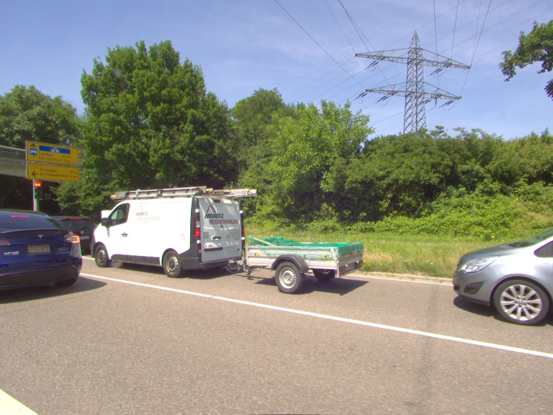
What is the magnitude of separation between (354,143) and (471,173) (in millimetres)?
6839

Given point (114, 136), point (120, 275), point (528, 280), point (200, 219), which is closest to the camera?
point (528, 280)

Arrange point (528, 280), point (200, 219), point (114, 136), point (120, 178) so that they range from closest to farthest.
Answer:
point (528, 280)
point (200, 219)
point (114, 136)
point (120, 178)

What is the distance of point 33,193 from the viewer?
46.5m

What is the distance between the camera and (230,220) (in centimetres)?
888

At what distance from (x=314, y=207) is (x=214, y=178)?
9.44 metres

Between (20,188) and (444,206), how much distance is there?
45341 mm

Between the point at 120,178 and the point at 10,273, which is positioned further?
the point at 120,178

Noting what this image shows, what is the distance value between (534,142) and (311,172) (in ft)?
44.2

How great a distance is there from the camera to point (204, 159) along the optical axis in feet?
81.9

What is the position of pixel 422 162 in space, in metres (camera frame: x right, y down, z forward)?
(7.56, -2.24, 17.36)

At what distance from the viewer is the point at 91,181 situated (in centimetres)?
2762

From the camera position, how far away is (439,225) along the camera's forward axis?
1583cm

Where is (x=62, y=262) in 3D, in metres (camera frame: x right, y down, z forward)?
(-4.02, 0.99, 6.48)

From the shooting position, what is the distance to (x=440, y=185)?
19400 mm

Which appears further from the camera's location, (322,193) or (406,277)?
(322,193)

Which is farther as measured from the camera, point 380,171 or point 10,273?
point 380,171

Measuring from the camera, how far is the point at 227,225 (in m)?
8.79

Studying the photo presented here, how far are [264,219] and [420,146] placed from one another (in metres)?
11.6

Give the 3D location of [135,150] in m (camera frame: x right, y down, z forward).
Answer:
(-10.28, -3.99, 25.23)

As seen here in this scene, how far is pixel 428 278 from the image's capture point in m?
7.97

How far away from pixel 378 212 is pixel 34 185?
4599 centimetres

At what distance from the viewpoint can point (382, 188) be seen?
1812 cm
